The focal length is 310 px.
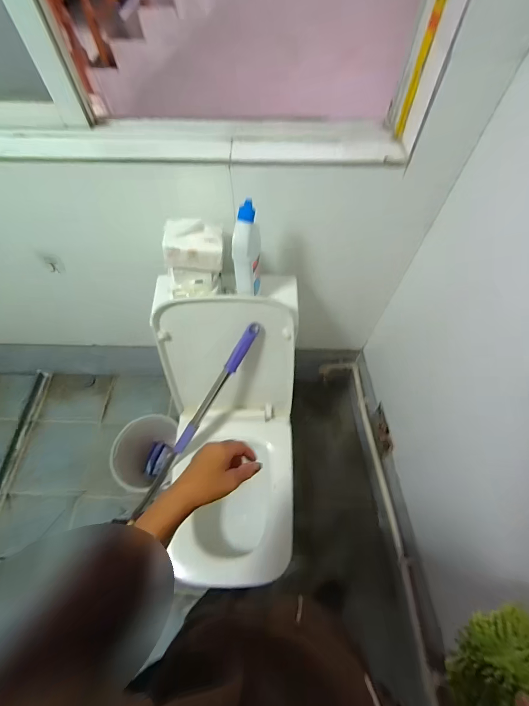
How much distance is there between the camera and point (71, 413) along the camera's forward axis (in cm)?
139.8

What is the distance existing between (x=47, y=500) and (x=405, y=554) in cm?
134.1

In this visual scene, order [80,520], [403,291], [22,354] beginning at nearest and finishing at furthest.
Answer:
[403,291] → [80,520] → [22,354]

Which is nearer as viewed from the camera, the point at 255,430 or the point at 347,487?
the point at 255,430

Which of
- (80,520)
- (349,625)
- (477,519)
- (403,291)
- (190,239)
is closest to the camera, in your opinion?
(190,239)

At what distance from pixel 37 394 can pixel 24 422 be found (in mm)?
136

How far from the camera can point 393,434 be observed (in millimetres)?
1038

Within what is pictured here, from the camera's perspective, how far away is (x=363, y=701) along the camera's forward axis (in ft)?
0.787

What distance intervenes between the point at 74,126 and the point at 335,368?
43.57 inches

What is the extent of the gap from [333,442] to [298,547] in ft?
1.415

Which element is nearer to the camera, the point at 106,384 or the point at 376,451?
the point at 376,451

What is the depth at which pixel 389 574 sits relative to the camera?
3.726ft

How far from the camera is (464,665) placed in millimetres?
395

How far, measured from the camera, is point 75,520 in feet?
4.055

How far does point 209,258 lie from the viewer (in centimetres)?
64.4

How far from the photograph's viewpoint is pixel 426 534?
869 mm

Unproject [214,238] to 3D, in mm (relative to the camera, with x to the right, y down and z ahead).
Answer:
(-100, -229, 630)

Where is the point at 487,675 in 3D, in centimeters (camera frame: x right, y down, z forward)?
(26.5, 38.3, 37.2)

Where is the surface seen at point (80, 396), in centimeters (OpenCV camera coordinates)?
(-85.1, 20.2, 145.1)

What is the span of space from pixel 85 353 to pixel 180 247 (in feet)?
3.713

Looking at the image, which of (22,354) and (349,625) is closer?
(349,625)

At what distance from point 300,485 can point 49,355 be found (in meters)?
1.318

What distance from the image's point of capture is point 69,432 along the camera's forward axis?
1.356 metres
